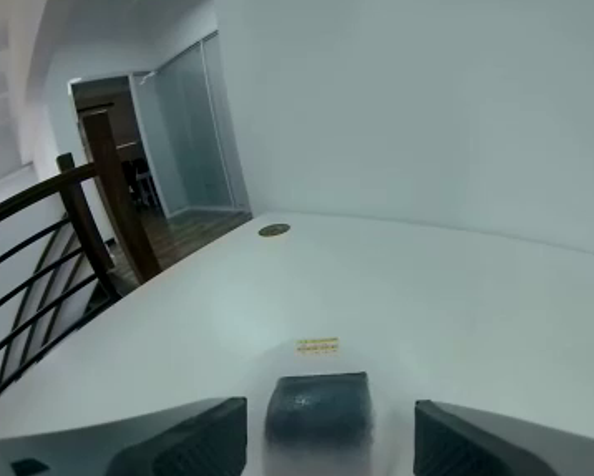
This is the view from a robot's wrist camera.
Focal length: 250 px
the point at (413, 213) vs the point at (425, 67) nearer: the point at (425, 67)
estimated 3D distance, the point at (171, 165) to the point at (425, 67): 5.193 meters
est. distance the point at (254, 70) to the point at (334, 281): 0.470 meters
